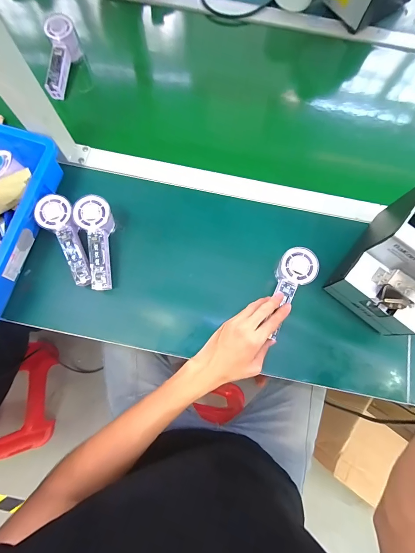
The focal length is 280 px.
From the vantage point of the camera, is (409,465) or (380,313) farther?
(380,313)

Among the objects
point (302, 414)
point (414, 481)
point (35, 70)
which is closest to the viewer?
point (414, 481)

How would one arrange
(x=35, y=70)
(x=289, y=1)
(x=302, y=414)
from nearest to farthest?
(x=302, y=414)
(x=289, y=1)
(x=35, y=70)

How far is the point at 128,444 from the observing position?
36.5cm

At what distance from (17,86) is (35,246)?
0.777 ft

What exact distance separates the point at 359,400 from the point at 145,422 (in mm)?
706

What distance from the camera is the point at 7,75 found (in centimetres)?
36.3

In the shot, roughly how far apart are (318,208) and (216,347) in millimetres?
355

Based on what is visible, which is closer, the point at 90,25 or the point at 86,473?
the point at 86,473

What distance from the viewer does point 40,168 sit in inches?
17.37

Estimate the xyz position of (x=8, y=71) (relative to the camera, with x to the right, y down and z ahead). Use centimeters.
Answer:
(-26.0, -27.0, 36.2)

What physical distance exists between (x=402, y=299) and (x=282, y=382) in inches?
14.05

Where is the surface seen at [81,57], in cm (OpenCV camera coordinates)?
(-27.7, -48.1, 60.7)

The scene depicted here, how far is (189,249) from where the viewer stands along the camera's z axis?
1.809 feet

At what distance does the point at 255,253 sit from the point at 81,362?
1092 millimetres

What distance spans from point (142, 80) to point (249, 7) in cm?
37.2

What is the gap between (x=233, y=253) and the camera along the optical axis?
576 millimetres

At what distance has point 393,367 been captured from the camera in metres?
0.454

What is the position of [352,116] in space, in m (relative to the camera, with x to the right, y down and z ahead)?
(0.312, -0.346, 0.596)

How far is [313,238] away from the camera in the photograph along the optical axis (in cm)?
55.1

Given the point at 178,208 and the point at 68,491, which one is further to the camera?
the point at 178,208

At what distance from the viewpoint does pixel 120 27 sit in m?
0.754

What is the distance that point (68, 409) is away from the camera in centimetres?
118.8
